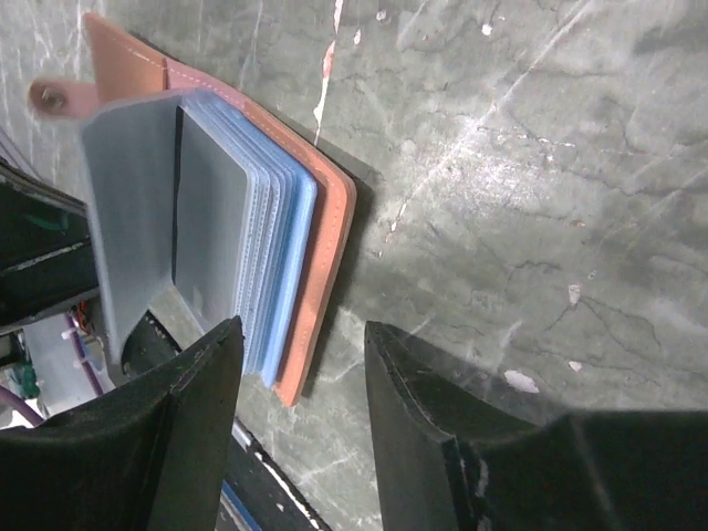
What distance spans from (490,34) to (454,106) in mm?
17

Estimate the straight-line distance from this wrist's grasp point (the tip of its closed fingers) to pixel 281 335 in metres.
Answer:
0.023

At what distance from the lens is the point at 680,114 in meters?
0.084

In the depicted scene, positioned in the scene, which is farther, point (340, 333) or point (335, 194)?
point (340, 333)

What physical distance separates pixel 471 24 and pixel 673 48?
1.49 inches

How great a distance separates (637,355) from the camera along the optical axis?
0.101 meters

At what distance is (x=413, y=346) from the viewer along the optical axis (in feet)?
0.474

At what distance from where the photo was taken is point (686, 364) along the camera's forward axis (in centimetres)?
9.6

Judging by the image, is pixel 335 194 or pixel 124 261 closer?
pixel 335 194

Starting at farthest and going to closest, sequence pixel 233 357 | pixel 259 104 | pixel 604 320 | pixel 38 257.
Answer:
pixel 38 257 → pixel 259 104 → pixel 233 357 → pixel 604 320

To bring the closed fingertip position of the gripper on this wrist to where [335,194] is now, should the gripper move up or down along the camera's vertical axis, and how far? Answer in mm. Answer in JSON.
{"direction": "up", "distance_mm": 39}

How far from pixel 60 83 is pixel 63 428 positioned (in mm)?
275

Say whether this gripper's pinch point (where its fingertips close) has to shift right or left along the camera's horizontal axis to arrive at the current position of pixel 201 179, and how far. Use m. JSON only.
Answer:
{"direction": "left", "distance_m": 0.035}

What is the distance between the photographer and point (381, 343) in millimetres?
114

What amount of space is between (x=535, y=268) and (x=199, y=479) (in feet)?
0.276

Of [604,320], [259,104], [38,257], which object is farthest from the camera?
[38,257]

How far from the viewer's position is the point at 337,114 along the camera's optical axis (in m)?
0.136

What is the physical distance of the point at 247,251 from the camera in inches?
5.90

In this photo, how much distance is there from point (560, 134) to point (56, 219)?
194mm

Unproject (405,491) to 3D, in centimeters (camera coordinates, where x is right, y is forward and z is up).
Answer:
(0.8, 7.4, -3.4)

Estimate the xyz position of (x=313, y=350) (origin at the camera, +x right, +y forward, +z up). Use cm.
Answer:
(-1.5, 17.1, -3.0)

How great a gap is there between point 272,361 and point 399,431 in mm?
108

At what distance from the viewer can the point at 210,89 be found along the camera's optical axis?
0.170 metres

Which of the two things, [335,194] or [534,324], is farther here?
[335,194]

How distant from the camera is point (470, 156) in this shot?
113 millimetres

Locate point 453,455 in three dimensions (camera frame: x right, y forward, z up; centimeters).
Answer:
(1.0, 4.7, -1.8)

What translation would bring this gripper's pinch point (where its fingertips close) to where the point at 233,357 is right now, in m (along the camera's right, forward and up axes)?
(-0.016, -0.023, -0.006)
